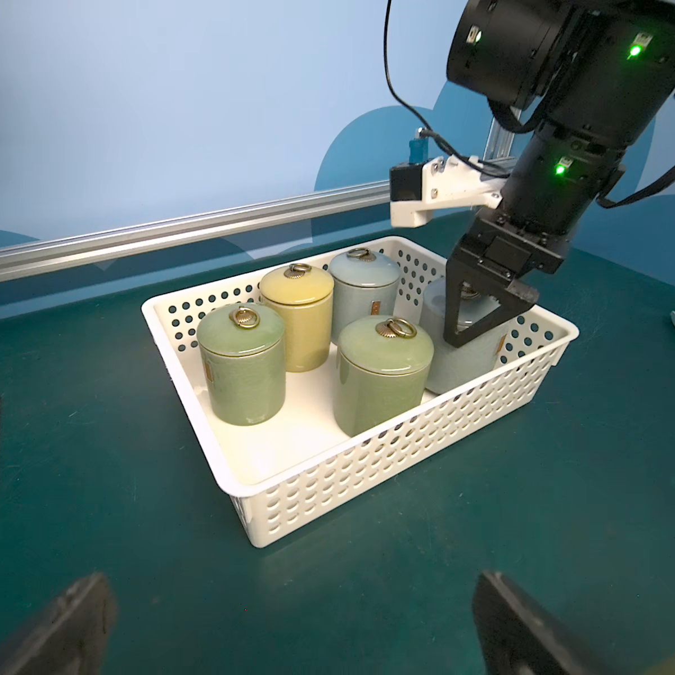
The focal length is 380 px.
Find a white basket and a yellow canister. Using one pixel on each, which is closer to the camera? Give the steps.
White basket: pixel (254, 455), depth ≈ 32.4 cm
Yellow canister: pixel (296, 287), depth ≈ 36.4 cm
Comparison: 32.4 < 36.4
Closer: white basket
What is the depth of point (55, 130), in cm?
45.4
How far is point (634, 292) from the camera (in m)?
0.509
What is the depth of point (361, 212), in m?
0.696
